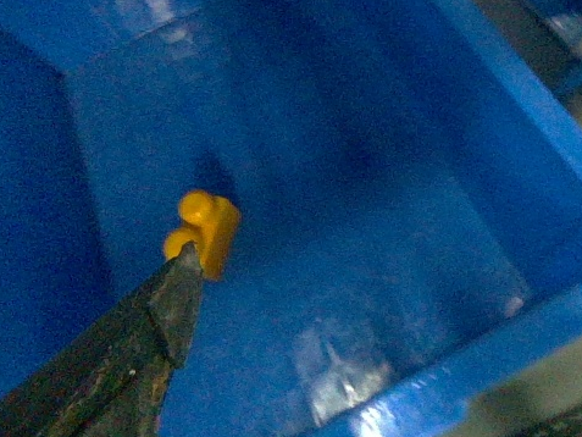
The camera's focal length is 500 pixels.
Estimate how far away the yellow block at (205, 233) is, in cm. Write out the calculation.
True span ≈ 4.4 cm
Opposite edges: (181, 224), (231, 244)
Span in the image = √((231 - 181)² + (244 - 224)²) = 54 px
Depth = focal length · true span / span in the image = 500 · 4.4 / 54 = 40.7 cm
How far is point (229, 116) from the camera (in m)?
0.488
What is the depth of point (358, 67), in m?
0.483
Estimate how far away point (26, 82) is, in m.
0.467
